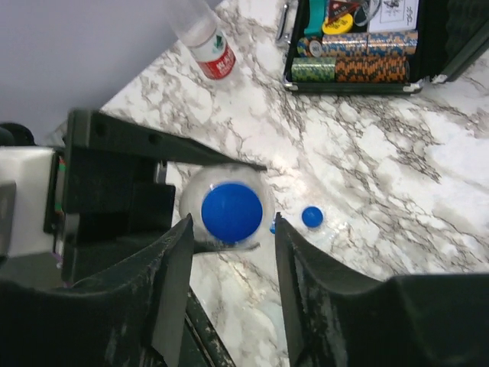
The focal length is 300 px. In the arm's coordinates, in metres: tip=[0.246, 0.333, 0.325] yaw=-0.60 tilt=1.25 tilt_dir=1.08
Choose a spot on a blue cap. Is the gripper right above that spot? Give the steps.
Blue cap: at (232, 213)
Spot straight below the gripper: (234, 224)
Error right in the image ≈ 0.003 m
Error up in the image ≈ 0.002 m
Image right, in the arm's axes = (cos(yaw), sin(yaw)) = (cos(-0.60), sin(-0.60)) = (0.825, -0.565)
Image up, in the arm's axes = (-sin(yaw), cos(yaw)) = (0.565, 0.825)
Move = error right · image right + error up · image up = 0.003 · (0.825, -0.565) + 0.002 · (0.565, 0.825) = (0.004, 0.000) m
New position = tip + move = (0.246, 0.333) + (0.004, 0.000) = (0.250, 0.333) m
Length of the move = √(0.004² + 0.000²) = 0.004 m
Lined up (within 0.02 m)? 0.004 < 0.02, so yes
